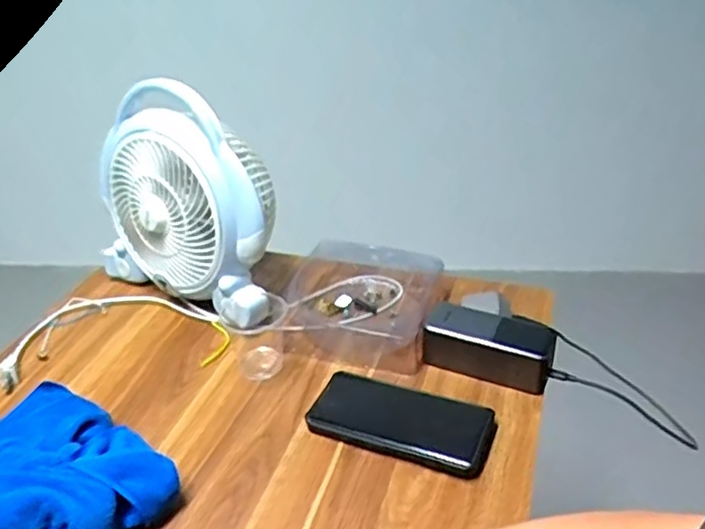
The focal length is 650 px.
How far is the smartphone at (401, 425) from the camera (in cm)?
62.2
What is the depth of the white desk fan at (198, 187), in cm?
78.7
